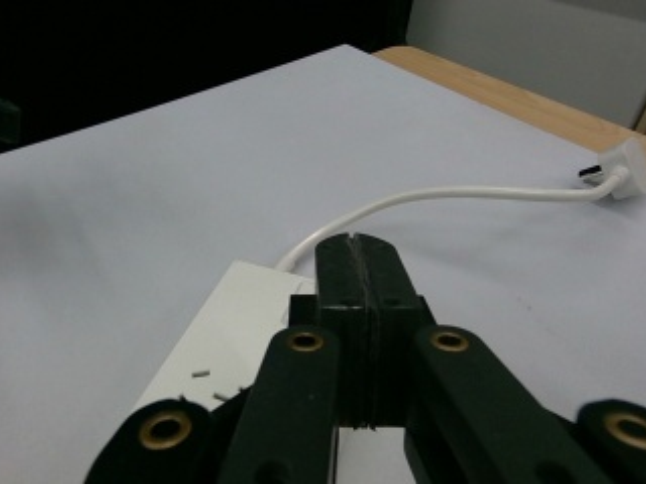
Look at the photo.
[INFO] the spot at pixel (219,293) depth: 22.6 centimeters
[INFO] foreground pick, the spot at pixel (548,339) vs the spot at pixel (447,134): The spot at pixel (548,339)
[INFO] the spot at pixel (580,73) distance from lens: 125.0 centimeters
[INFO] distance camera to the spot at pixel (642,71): 115.3 centimeters
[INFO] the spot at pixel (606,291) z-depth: 24.9 centimeters
